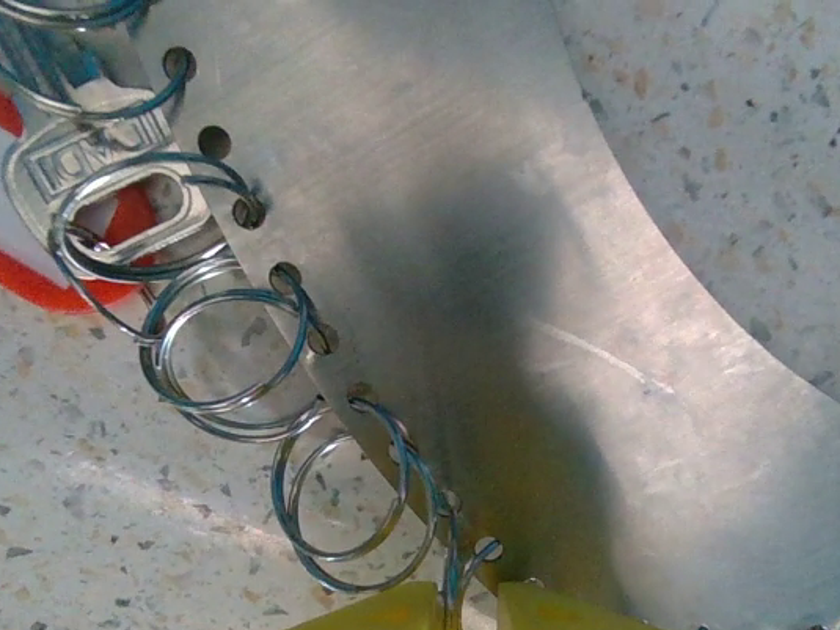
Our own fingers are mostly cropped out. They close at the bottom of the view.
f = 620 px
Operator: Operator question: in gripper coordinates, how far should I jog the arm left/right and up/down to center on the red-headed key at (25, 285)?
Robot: Move the gripper 60 mm to the left and 48 mm up.
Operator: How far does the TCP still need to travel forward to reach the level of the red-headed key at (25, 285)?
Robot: About 11 mm, forward only.
